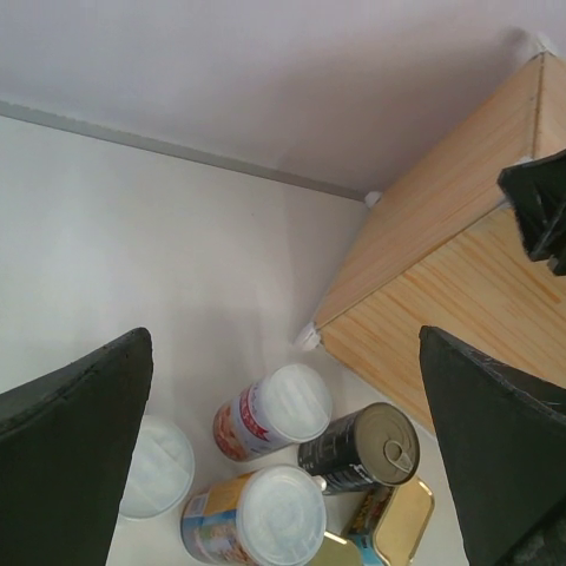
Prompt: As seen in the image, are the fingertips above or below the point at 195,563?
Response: Above.

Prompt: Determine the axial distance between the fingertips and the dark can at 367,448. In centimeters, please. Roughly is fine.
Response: 7 centimeters.

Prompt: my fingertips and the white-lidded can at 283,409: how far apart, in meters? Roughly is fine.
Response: 0.24 meters.

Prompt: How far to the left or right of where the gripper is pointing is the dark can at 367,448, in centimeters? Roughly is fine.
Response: Right: 7 centimeters.

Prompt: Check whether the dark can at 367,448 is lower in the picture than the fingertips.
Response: Yes.

